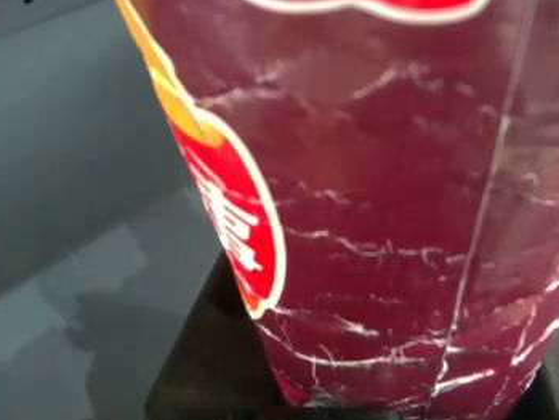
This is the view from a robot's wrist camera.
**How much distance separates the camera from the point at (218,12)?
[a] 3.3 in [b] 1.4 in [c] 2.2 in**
b

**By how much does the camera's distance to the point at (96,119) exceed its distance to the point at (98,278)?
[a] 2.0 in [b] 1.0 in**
a

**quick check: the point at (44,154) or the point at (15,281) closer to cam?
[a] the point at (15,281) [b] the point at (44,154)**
a

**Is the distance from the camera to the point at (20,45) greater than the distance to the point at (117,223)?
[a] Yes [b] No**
a

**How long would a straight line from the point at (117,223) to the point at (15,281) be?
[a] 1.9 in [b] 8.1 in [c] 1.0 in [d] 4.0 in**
a

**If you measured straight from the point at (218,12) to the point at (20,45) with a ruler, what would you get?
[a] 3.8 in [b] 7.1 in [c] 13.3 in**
c

